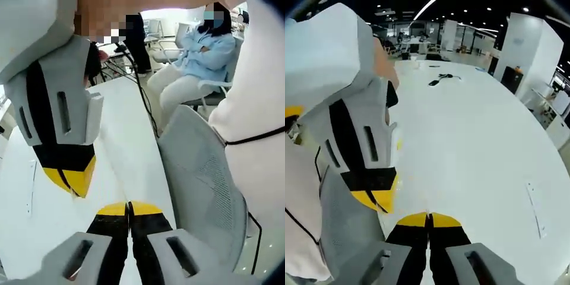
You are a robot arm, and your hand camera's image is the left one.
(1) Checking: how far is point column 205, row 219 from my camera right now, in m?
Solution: Depth: 0.234 meters.
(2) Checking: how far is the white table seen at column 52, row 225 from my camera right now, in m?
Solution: Depth: 0.293 meters.
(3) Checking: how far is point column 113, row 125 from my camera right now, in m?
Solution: Depth: 0.487 meters.
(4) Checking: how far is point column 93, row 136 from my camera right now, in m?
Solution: Depth: 0.073 meters.
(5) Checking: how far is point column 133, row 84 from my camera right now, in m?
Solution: Depth: 0.618 meters.
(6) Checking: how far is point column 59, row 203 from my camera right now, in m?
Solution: Depth: 0.340 meters.
